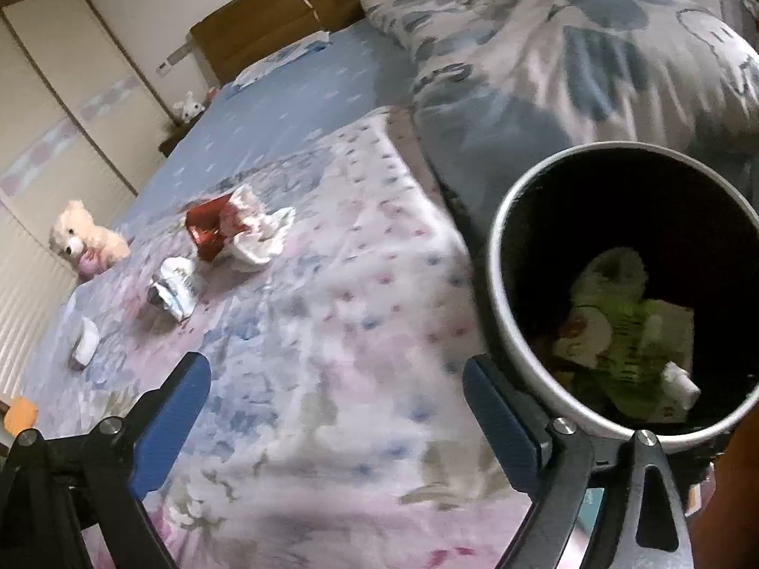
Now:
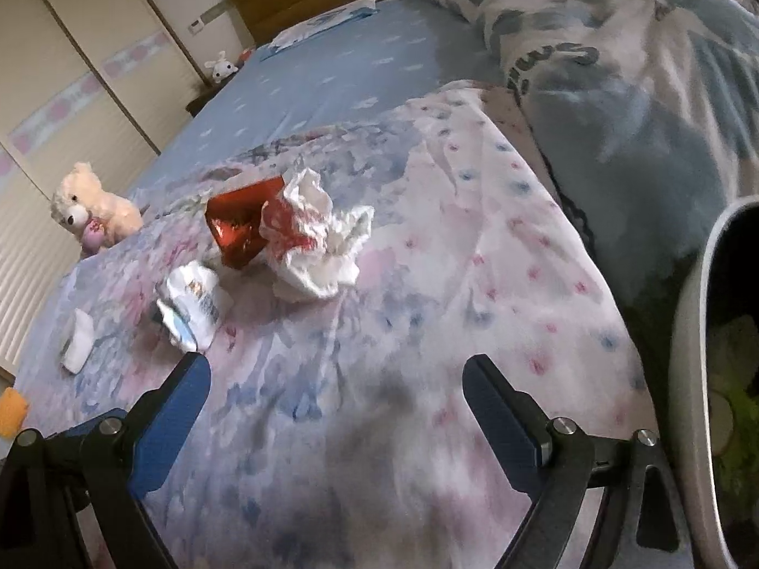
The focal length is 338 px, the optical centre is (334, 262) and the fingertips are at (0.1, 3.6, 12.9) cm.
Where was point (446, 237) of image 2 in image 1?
[339, 219]
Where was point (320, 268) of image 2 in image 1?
[258, 246]
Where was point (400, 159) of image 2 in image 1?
[318, 175]
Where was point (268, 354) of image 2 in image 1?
[229, 308]
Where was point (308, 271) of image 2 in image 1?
[249, 247]
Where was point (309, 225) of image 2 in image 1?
[247, 218]
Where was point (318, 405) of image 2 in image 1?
[258, 327]
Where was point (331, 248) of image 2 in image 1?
[267, 235]
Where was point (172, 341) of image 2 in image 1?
[165, 307]
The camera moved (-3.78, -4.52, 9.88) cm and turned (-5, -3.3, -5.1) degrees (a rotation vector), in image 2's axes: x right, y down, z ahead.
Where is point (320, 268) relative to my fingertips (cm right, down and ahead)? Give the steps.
Match in image 1: (258, 246)
Lens distortion: small
With the camera's turn undone = (258, 246) rotated by (5, 3.3, 5.1) degrees = (281, 211)
Disparity in y = 211 - 268 = -57 px
Pixels from centre = 211 - 262 = -51 px
Depth = (focal length × move down - pixels from centre × move ahead) / disparity = (338 × (-4.52) - (-51) × 9.88) / (-57) = (-1527.76 - (-503.88)) / (-57) = -1023.88 / (-57) = 18.0 cm
Right of the camera = (x - centre x) × depth / focal length = (320 - 334) × 18.0 / 338 = -0.7 cm
Down from the camera = (y - centre y) × depth / focal length = (268 - 262) × 18.0 / 338 = 0.3 cm
From the fingertips = (right, down, depth) - fingertips = (-0.7, 0.3, 18.0) - (0.1, 3.6, 12.9) = (-0.8, -3.3, 5.1) cm
If I closed now, would that point be between the fingertips? no
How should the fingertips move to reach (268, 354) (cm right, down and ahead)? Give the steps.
Match in image 1: (229, 308)
Lens distortion: small
With the camera's turn undone = (229, 308) rotated by (5, 3.3, 5.1) degrees = (248, 269)
Disparity in y = 269 - 354 = -85 px
Pixels from centre = 269 - 262 = 7 px
Depth = (focal length × move down - pixels from centre × move ahead) / disparity = (338 × (-4.52) - 7 × 9.88) / (-85) = (-1527.76 - 69.16) / (-85) = -1596.92 / (-85) = 18.8 cm
Right of the camera ≈ -3.9 cm
Down from the camera ≈ 5.4 cm
From the fingertips = (right, down, depth) - fingertips = (-3.9, 5.4, 18.8) - (0.1, 3.6, 12.9) = (-4.0, 1.8, 5.9) cm
If I closed now, would that point be between the fingertips? no
